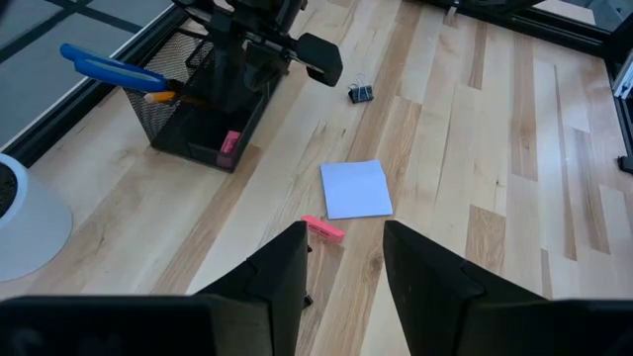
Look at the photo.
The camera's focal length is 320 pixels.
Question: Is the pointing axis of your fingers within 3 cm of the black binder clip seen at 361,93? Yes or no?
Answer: No.

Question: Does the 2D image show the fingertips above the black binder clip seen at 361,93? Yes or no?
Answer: No.

